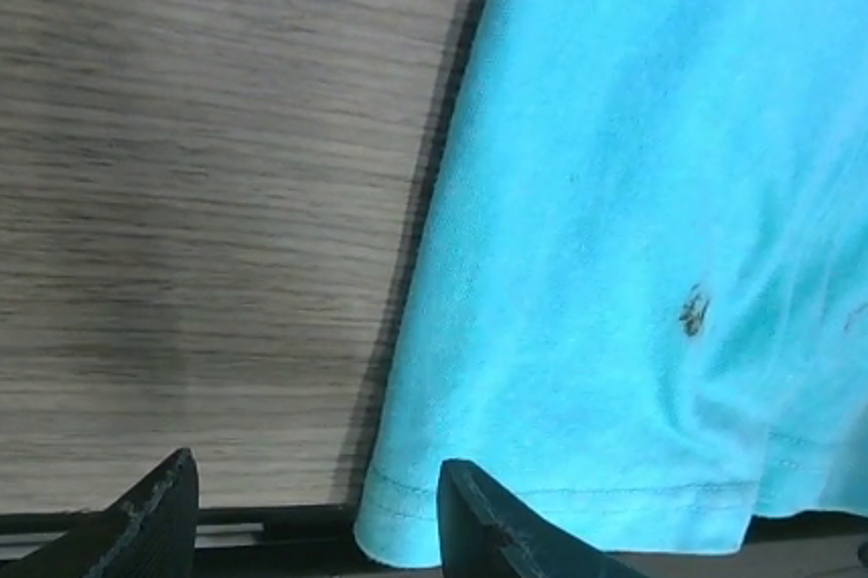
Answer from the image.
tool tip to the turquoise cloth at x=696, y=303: 0.10 m
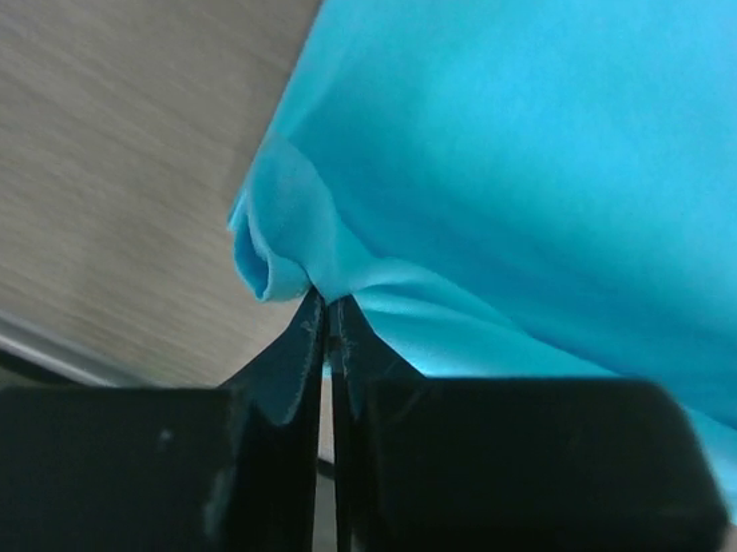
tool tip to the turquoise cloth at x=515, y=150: 0.12 m
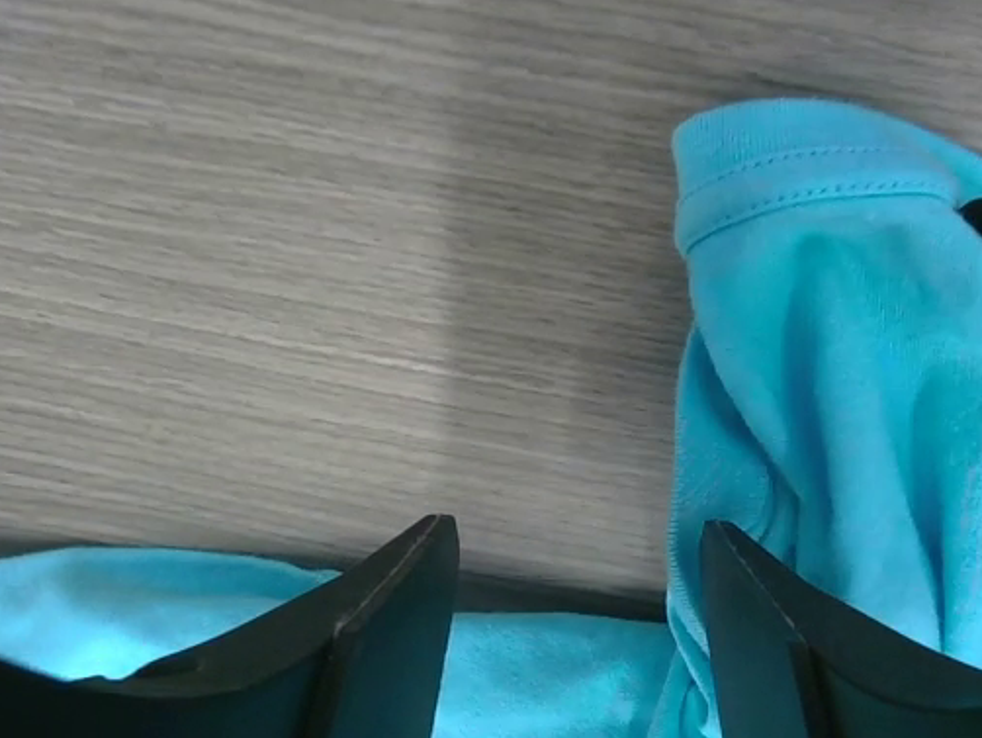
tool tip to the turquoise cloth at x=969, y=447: 0.07 m
